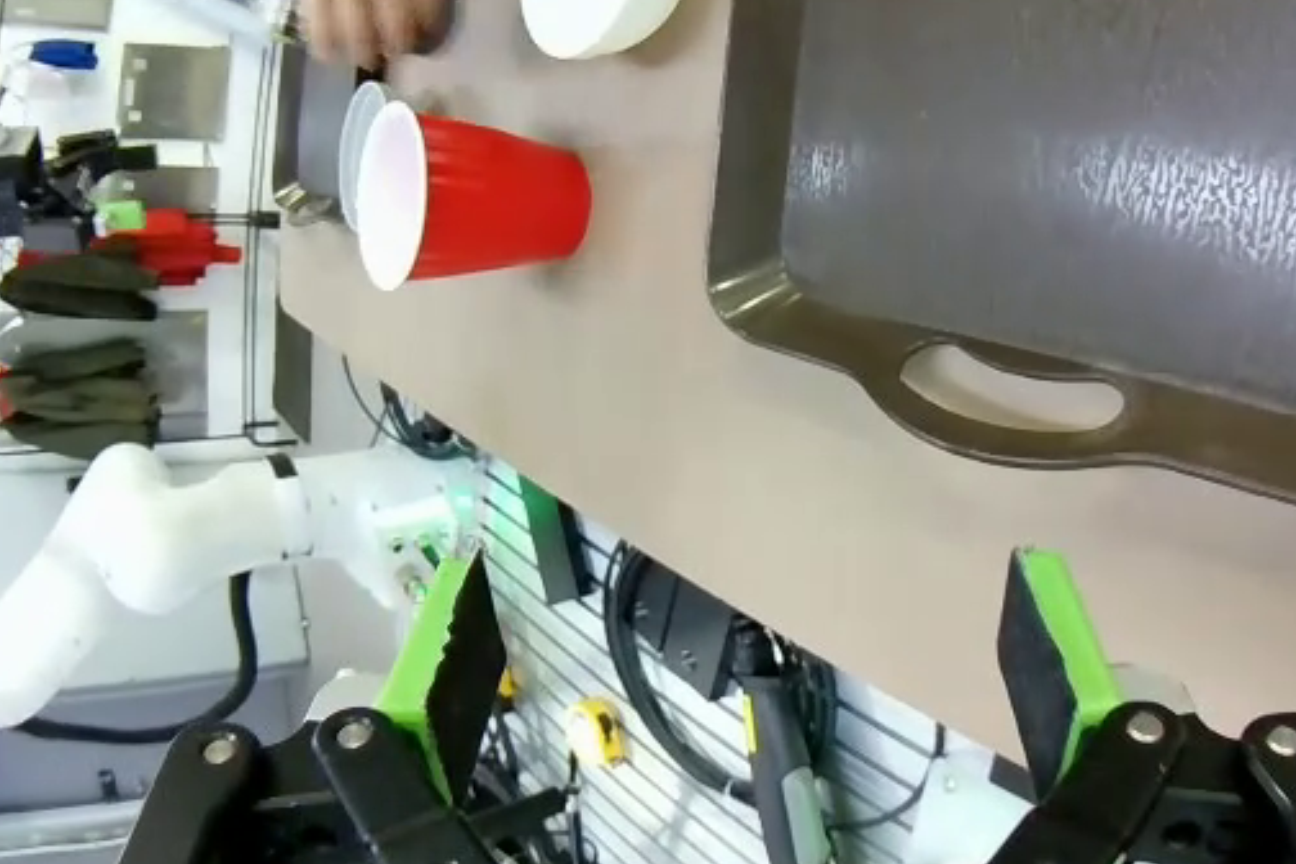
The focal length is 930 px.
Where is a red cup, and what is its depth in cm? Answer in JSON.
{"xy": [456, 199], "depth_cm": 44.0}
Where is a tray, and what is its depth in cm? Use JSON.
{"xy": [1101, 96], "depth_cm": 27.8}
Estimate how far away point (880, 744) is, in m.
0.54
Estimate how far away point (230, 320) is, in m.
3.62
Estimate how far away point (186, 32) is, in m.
3.16
